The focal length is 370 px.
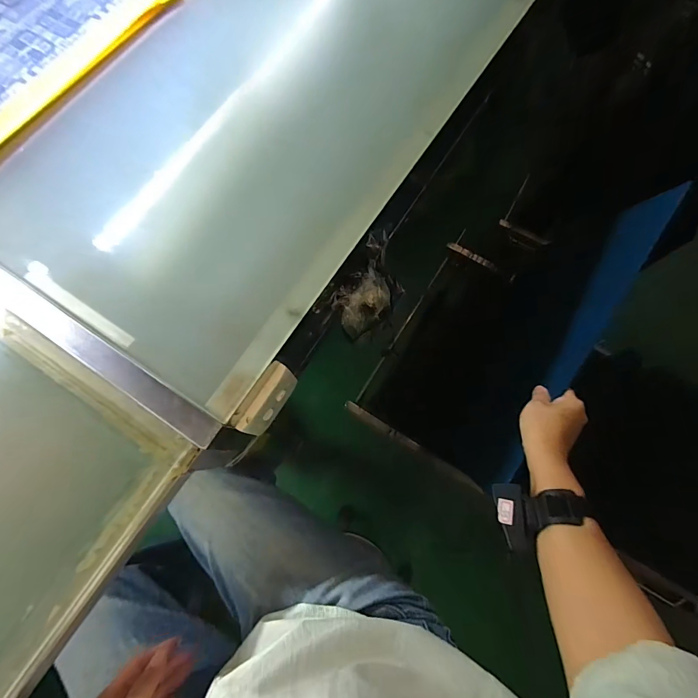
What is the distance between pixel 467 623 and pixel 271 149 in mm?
1156

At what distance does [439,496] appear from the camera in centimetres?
103.0

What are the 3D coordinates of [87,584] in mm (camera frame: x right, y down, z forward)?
(-237, 214, 336)

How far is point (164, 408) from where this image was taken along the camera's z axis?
1.227ft

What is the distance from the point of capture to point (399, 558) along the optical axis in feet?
3.355

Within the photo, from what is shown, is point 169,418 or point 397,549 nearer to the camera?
point 169,418

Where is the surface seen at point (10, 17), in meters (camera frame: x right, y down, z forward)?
(-0.461, -0.452, 0.505)

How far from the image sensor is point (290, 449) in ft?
3.244

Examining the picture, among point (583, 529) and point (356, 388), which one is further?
point (356, 388)

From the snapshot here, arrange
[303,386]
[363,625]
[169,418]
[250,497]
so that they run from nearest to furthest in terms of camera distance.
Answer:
[363,625]
[169,418]
[250,497]
[303,386]

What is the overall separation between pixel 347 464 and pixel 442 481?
0.267 meters

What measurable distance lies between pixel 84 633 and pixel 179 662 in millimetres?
142

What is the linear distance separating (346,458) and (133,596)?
610 millimetres

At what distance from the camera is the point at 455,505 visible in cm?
101.3

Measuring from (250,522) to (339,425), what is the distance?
1.930 feet

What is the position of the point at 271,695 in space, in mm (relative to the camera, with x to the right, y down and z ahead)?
(-52, 231, 246)

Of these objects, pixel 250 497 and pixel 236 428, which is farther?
pixel 250 497

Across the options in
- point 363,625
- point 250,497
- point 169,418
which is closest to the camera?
point 363,625

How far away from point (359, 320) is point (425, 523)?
78.6 centimetres

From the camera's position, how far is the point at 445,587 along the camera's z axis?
0.984 m

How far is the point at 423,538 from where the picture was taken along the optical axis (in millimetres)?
1021

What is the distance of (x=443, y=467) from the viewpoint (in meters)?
1.029

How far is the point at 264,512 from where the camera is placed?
1.577ft
